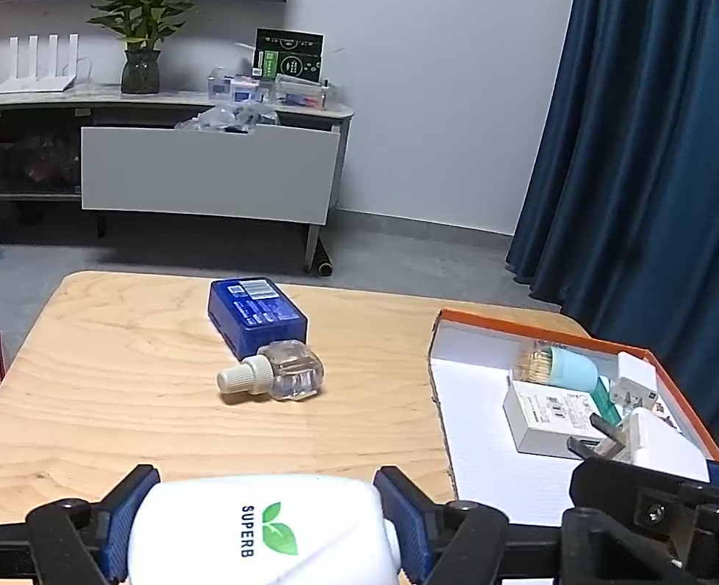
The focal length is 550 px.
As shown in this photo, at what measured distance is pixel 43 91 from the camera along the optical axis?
48.25 inches

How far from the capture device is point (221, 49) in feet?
4.860

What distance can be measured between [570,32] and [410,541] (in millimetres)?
1760

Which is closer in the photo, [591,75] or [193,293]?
[193,293]

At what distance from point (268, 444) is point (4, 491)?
169 mm

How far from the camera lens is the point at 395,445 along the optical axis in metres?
0.366

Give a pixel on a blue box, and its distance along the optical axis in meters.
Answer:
[258,311], 0.426 meters

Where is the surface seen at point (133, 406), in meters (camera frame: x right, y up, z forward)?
(-0.152, -0.076, 0.343)

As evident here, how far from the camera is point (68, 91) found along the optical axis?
4.056 ft

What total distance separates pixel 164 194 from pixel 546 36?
1293 millimetres

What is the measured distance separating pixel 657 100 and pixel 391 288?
909 mm

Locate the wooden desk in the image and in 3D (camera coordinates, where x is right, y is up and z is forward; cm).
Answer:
(96, 395), at (-18.2, -7.0, 34.4)

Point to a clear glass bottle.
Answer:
(275,371)

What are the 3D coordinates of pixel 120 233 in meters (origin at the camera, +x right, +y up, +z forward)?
(-0.682, 0.184, 1.473)

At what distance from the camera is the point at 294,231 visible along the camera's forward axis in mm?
1699

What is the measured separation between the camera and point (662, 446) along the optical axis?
150 millimetres

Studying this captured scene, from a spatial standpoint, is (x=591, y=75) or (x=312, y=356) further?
(x=591, y=75)

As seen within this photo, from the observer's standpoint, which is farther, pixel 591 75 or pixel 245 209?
pixel 591 75

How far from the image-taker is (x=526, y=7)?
5.037ft

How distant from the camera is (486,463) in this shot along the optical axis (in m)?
0.364
